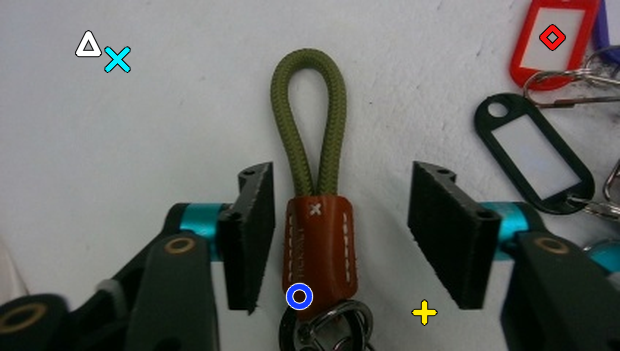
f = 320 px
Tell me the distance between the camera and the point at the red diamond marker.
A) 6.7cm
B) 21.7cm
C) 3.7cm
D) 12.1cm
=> D) 12.1cm
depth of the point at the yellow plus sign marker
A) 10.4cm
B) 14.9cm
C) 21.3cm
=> A) 10.4cm
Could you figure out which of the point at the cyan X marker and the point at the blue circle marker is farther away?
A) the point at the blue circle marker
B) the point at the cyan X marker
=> B) the point at the cyan X marker
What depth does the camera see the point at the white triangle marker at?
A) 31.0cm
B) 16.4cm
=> B) 16.4cm
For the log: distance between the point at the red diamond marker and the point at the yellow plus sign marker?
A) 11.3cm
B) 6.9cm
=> A) 11.3cm
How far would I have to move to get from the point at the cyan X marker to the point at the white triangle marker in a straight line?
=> 2.3cm.
